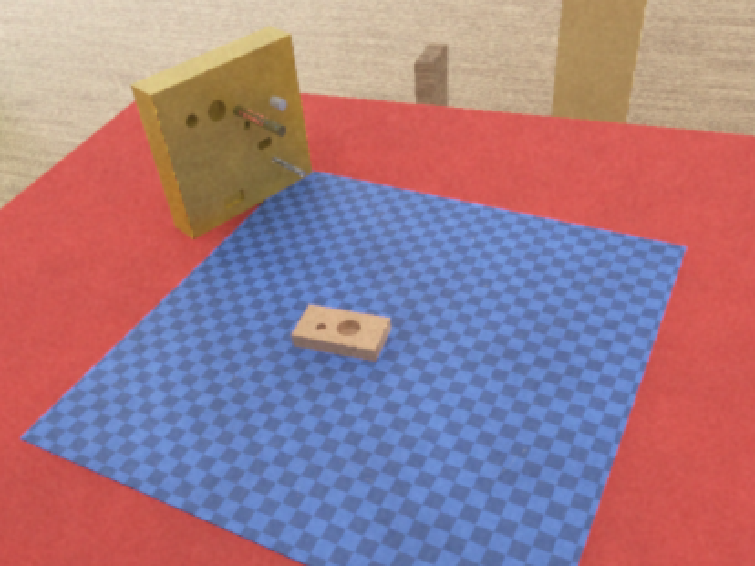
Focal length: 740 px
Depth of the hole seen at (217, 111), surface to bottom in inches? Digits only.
0.5
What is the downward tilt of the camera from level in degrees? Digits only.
39
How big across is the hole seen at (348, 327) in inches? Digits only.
0.8
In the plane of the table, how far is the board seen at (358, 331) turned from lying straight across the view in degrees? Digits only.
19
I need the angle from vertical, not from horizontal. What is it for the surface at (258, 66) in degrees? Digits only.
0
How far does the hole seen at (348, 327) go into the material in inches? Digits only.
0.4
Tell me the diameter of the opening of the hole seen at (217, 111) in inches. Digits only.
0.8
